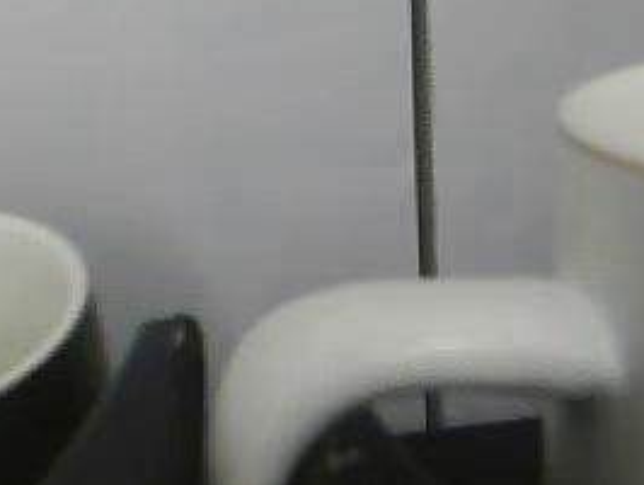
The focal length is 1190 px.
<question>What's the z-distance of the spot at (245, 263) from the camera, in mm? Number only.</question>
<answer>289</answer>
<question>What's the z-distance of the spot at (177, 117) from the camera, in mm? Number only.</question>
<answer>273</answer>
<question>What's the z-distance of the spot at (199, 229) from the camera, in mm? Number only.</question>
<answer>284</answer>
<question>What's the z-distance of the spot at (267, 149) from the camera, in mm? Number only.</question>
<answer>280</answer>
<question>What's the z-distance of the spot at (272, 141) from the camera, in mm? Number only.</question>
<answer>279</answer>
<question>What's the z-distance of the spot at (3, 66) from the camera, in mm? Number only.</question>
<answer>262</answer>
